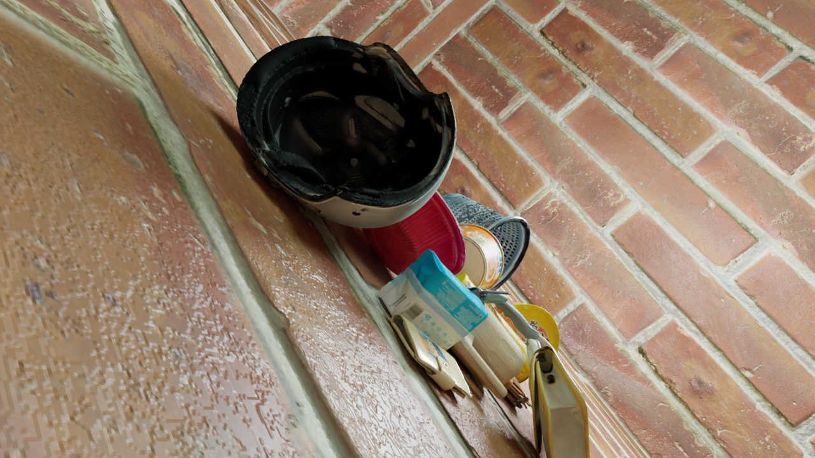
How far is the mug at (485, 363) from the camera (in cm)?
84.4
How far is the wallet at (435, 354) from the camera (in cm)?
70.2
